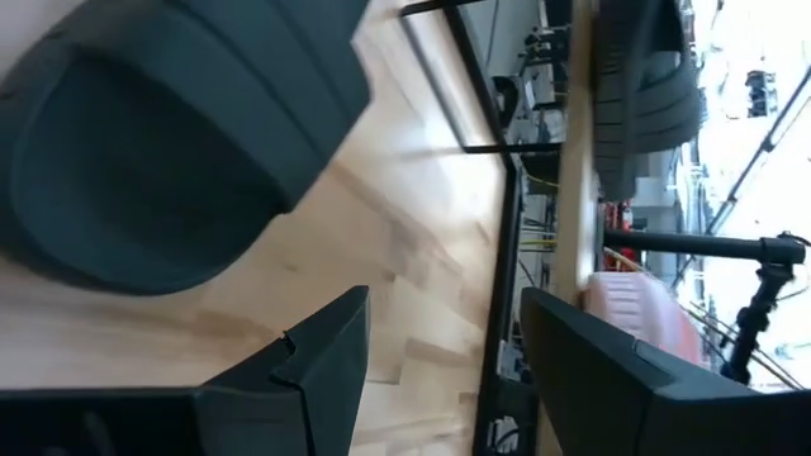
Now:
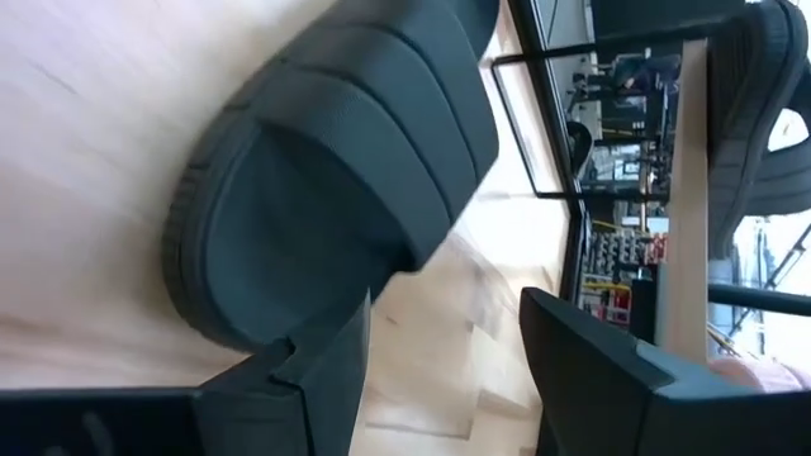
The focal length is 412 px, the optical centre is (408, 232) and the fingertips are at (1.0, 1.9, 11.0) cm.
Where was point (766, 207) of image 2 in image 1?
[650, 142]
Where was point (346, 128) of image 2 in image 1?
[176, 59]
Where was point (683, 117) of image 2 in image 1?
[571, 56]
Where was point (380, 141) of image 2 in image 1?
[219, 74]
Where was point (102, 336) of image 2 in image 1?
out of view
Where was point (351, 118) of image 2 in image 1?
[181, 48]
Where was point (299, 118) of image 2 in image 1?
[120, 46]
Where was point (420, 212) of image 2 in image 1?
[284, 154]
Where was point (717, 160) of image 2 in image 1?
[599, 96]
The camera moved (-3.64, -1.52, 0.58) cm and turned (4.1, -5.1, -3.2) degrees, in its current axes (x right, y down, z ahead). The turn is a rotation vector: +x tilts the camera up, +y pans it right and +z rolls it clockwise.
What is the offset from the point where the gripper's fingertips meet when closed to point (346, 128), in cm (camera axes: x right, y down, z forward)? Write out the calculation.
In image 1: (176, 59)
Lens distortion: small
With the camera's turn undone = (176, 59) rotated by (-4.1, 5.1, 3.2) degrees = (236, 89)
Disparity in x = 236 - 346 = -110 px
Pixels from centre = 236 - 408 = -172 px
Depth = (focal length * move right - pixels from centre * move ahead) / disparity = (412 * (-3.64) - (-172) * 0.58) / (-110) = (-1499.68 - (-99.76)) / (-110) = -1399.92 / (-110) = 12.7 cm
Right of the camera = (x - centre x) * depth / focal length = (346 - 408) * 12.7 / 412 = -1.9 cm
Down from the camera = (y - centre y) * depth / focal length = (128 - 232) * 12.7 / 412 = -3.2 cm
From the fingertips = (right, down, depth) - fingertips = (-1.9, -3.2, 12.7) - (1.0, 1.9, 11.0) = (-2.9, -5.1, 1.7) cm
Between the fingers? no
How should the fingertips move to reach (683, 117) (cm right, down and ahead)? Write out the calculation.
In image 1: (571, 56)
Lens distortion: small
With the camera's turn undone = (571, 56) rotated by (-4.1, 5.1, 3.2) degrees = (619, 94)
Disparity in x = 619 - 683 = -64 px
Pixels from centre = 619 - 408 = 211 px
Depth = (focal length * move right - pixels from centre * move ahead) / disparity = (412 * (-3.64) - 211 * 0.58) / (-64) = (-1499.68 - 122.38) / (-64) = -1622.06 / (-64) = 25.3 cm
Right of the camera ≈ 17.1 cm
Down from the camera ≈ -7.2 cm
From the fingertips = (right, down, depth) - fingertips = (17.1, -7.2, 25.3) - (1.0, 1.9, 11.0) = (16.1, -9.1, 14.3) cm
Between the fingers? no
